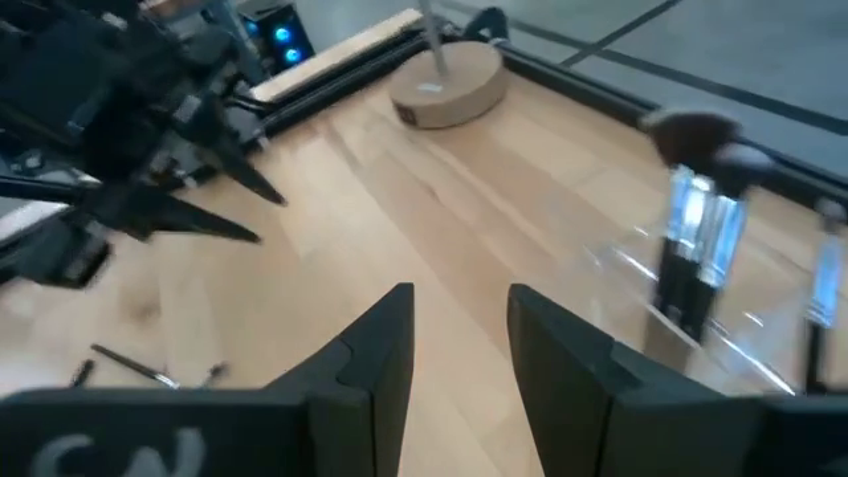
Forward distance along the gripper's pointing direction, fingertips to the silver ferrule near <722, 232>, in centimeters?
11.2
Would the gripper still be short of the black-handled makeup brush near <743, 163> after advancing 20 cm in the direction it points? Answer yes or no.
no
What vertical jog, in the tool frame, puts the fingertips in line with the black-handled makeup brush near <743, 163>, in centimeters? Count down as positive.
-1.6
